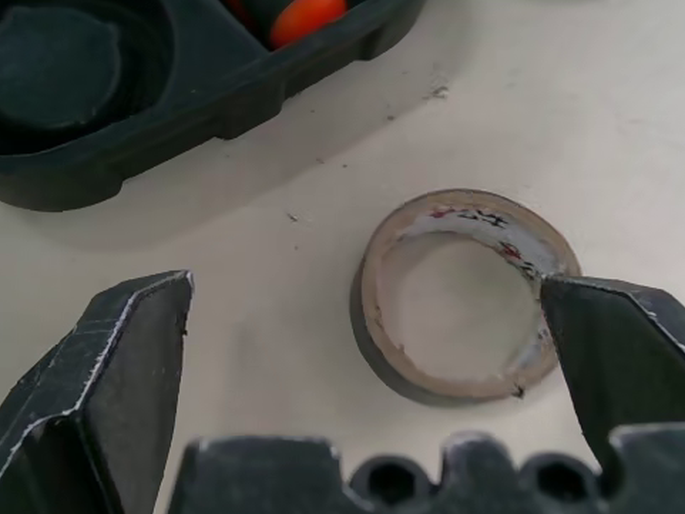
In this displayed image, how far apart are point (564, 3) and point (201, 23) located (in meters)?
0.111

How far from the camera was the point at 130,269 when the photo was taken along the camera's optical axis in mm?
133

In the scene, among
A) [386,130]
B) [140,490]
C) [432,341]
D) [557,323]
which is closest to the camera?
[140,490]

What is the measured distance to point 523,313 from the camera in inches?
5.13

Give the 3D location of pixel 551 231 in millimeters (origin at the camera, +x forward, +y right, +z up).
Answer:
(133, 49, 6)

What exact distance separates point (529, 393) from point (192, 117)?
0.098 m

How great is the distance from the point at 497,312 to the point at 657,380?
5.8 cm

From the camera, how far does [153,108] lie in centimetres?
11.6

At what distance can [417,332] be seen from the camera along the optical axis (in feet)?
0.407

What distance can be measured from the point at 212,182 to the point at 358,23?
0.170 feet

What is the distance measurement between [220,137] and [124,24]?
0.034 m

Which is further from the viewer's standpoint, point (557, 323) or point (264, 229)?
point (264, 229)

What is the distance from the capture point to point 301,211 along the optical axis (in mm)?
143

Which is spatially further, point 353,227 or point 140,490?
point 353,227

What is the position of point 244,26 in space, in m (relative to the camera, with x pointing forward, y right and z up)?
(0.138, -0.024, 0.056)

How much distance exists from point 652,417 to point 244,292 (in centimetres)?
8.9

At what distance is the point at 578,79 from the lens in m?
0.164

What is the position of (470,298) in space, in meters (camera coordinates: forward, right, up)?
(0.130, 0.029, -0.009)

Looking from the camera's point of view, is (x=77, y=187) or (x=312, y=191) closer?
(x=77, y=187)

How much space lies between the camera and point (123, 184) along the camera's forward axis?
0.459ft

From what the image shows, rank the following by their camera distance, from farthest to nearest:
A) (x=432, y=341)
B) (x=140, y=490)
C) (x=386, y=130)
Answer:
(x=386, y=130) → (x=432, y=341) → (x=140, y=490)

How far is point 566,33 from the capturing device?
16.9 cm

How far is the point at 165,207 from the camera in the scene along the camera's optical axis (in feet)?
0.457
